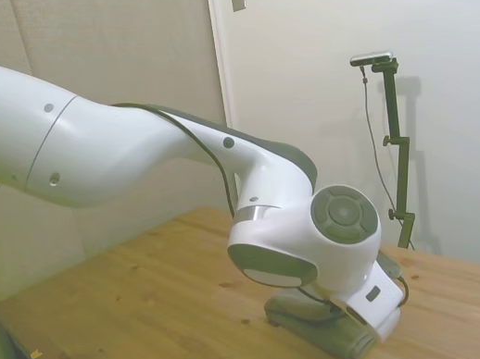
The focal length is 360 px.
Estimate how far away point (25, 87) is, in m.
0.334
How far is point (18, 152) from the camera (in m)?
0.323
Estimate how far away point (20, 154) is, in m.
0.324
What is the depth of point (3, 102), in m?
0.319
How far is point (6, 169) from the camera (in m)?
0.331
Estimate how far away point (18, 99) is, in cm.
32.5
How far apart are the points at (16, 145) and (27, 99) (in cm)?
4.3
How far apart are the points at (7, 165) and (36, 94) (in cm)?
6.8
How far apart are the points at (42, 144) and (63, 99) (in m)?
0.047
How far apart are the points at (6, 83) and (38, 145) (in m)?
0.062
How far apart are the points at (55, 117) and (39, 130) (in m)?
0.023
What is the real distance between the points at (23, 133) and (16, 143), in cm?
1.1
